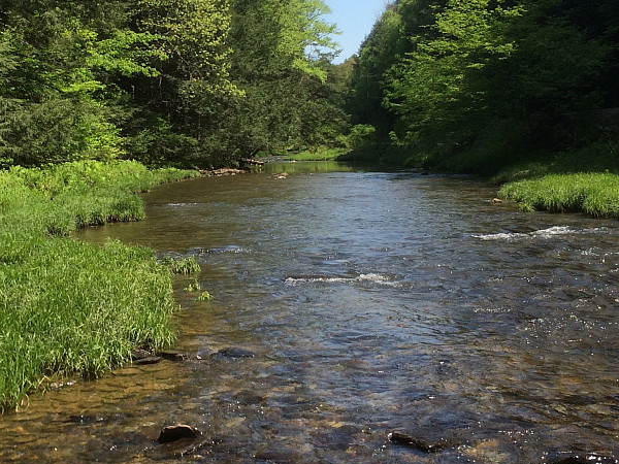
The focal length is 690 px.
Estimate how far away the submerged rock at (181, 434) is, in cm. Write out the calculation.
Opposite edges: (157, 438), (201, 431)
Actual span: about 35.1 cm
Apparent span = sqrt((201 - 157)^2 + (438 - 431)^2) = 45 px
Depth = focal length * actual span / apparent span = 690 * 35.1 / 45 = 538.2 cm
